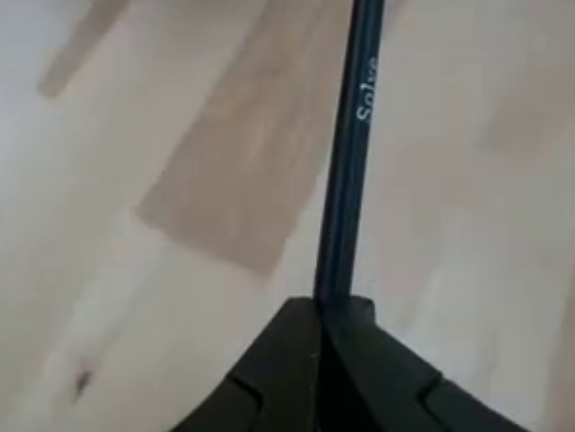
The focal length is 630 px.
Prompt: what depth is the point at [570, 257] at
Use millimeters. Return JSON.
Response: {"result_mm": 205}

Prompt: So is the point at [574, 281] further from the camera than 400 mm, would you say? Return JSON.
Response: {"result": false}

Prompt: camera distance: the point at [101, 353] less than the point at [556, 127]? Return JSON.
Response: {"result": true}

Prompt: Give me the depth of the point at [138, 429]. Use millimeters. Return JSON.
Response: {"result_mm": 164}

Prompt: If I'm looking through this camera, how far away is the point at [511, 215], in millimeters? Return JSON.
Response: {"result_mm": 208}

